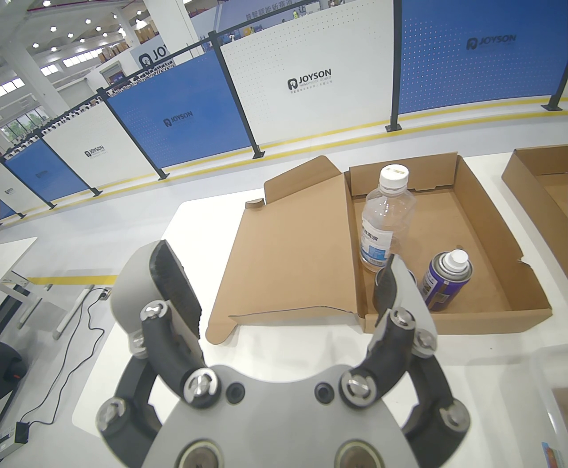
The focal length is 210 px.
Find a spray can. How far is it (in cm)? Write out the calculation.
Pixel: (450, 270)
Edges: (429, 265), (459, 290)
Size in the image = √((459 − 429)² + (290 − 265)²) = 39 px
Actual size ≈ 4.4 cm
Depth = focal length × actual size / size in the image = 210 × 4.4 / 39 = 23.7 cm
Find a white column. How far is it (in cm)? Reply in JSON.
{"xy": [170, 17], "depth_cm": 217.8}
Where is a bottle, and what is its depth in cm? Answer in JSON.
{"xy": [389, 207], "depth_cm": 25.3}
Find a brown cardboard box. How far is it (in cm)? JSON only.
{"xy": [294, 263], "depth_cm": 37.2}
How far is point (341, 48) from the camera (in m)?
1.677
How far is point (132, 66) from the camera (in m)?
2.674
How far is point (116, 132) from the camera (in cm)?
252.5
